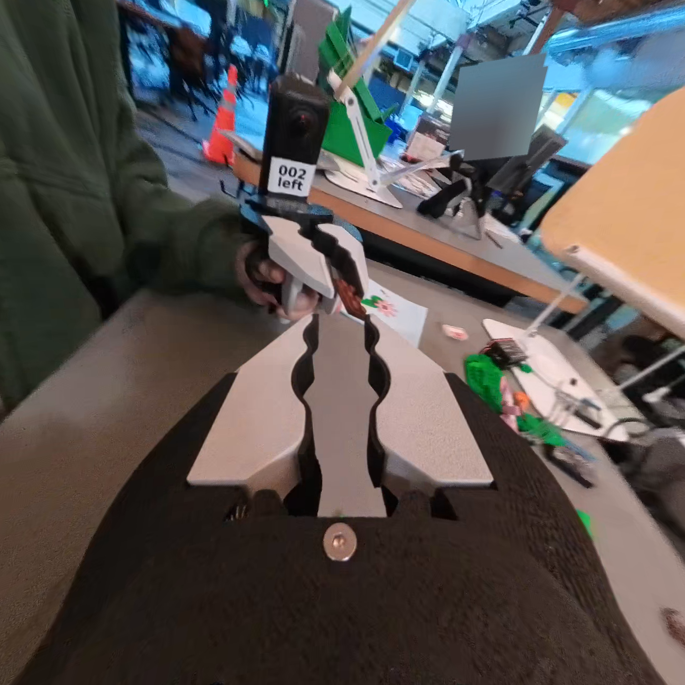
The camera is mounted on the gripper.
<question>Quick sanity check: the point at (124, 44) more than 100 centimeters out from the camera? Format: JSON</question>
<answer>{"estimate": true}</answer>
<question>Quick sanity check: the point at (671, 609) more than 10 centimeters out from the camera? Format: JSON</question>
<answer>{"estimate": true}</answer>
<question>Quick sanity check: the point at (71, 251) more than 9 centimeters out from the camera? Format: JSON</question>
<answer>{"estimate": true}</answer>
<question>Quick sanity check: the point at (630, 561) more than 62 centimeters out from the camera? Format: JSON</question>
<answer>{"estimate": false}</answer>
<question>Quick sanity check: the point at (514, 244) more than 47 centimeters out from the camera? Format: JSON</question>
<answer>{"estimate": true}</answer>
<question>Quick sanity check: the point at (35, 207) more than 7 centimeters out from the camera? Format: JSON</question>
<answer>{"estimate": true}</answer>
